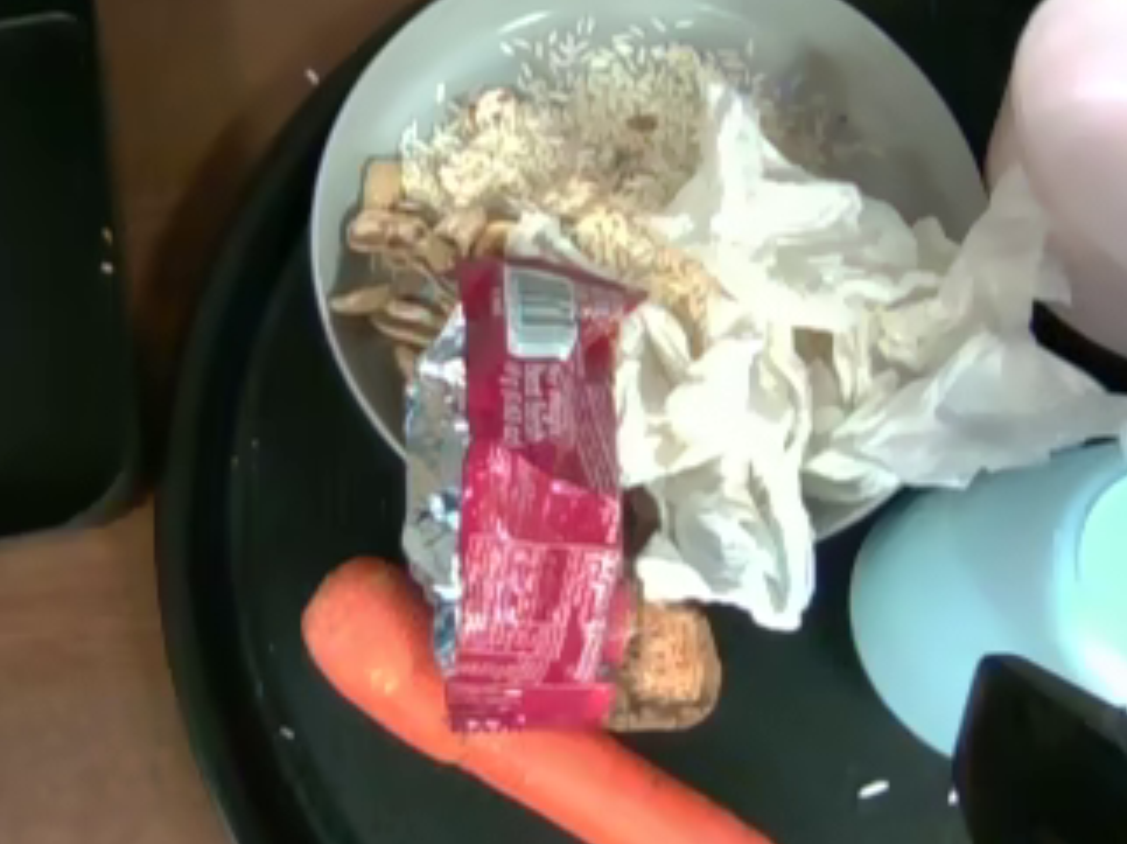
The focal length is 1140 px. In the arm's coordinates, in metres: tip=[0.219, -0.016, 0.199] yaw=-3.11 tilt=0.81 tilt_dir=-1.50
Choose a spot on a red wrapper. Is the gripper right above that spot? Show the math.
Red wrapper: pixel (526, 492)
Going straight down, the gripper lands at: (445, 737)
Offset right in the image ≈ 0.019 m
Offset up in the image ≈ 0.049 m
Image right, in the arm's axes = (cos(yaw), sin(yaw)) = (cos(-3.11), sin(-3.11)) = (-1.000, -0.032)
Image up, in the arm's axes = (-sin(yaw), cos(yaw)) = (0.032, -1.000)
Move = offset right × image right + offset up × image up = 0.019 × (-1.000, -0.032) + 0.049 × (0.032, -1.000) = (-0.017, -0.050) m
New position = tip + move = (0.219, -0.016) + (-0.017, -0.050) = (0.202, -0.066) m
Length of the move = √((-0.017)² + (-0.050)²) = 0.053 m
Lined up (within 0.02 m)? 0.053 ≥ 0.02, so no
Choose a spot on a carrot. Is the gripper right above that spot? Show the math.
Carrot: pixel (554, 768)
Going straight down, the gripper lands at: (445, 737)
Offset right in the image ≈ 0.026 m
Offset up in the image ≈ -0.007 m
Image right, in the arm's axes = (cos(yaw), sin(yaw)) = (cos(-3.11), sin(-3.11)) = (-1.000, -0.032)
Image up, in the arm's axes = (-sin(yaw), cos(yaw)) = (0.032, -1.000)
Move = offset right × image right + offset up × image up = 0.026 × (-1.000, -0.032) + (-0.007) × (0.032, -1.000) = (-0.026, 0.006) m
New position = tip + move = (0.219, -0.016) + (-0.026, 0.006) = (0.193, -0.010) m
Length of the move = √((-0.026)² + 0.006²) = 0.027 m
Lined up (within 0.02 m)? 0.027 ≥ 0.02, so no
